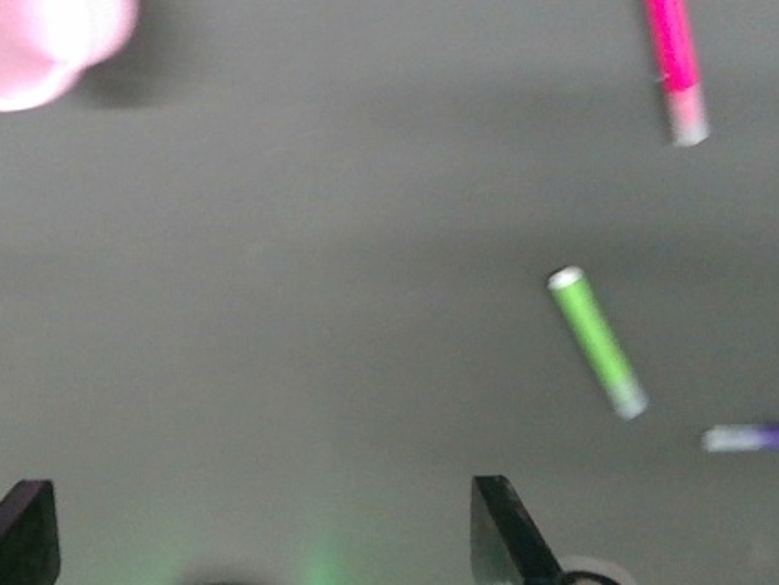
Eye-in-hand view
Query: After going 10 centimeters forward, am I still short of the pink cup?
[A] No
[B] Yes
Result: [B]
Query: Move the jaws to point at the pink cup: how far each way?
[A] 17 centimeters to the right / 18 centimeters up
[B] 17 centimeters to the left / 18 centimeters up
[C] 17 centimeters to the left / 18 centimeters down
[D] 17 centimeters to the right / 18 centimeters down
Result: [B]
